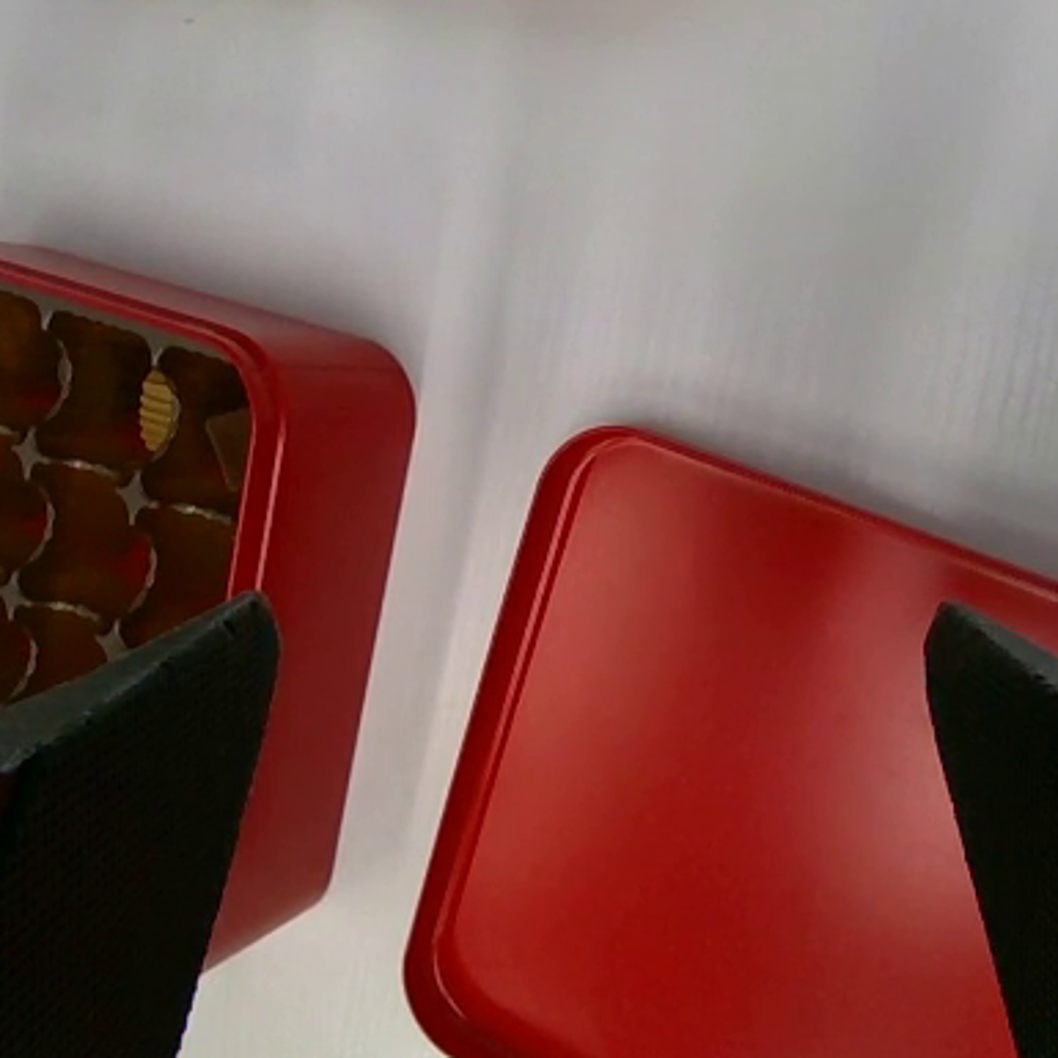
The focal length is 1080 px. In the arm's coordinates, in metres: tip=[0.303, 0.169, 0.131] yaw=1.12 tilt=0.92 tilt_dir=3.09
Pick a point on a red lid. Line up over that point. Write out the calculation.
Red lid: at (702, 935)
Going straight down, the gripper lands at: (823, 551)
Gap right in the image: about -0.031 m
Gap up in the image: about -0.101 m
Image right, in the arm's axes = (cos(yaw), sin(yaw)) = (cos(1.12), sin(1.12)) = (0.436, 0.900)
Image up, in the arm's axes = (-sin(yaw), cos(yaw)) = (-0.900, 0.436)
Move = gap right * image right + gap up * image up = -0.031 * (0.436, 0.900) + (-0.101) * (-0.900, 0.436) = (0.077, -0.072) m
Target = tip + move = (0.303, 0.169) + (0.077, -0.072) = (0.380, 0.097) m
Distance to move = sqrt(0.077^2 + (-0.072)^2) = 0.105 m
Lined up before moving (within 0.02 m)? 0.105 >= 0.02, so no
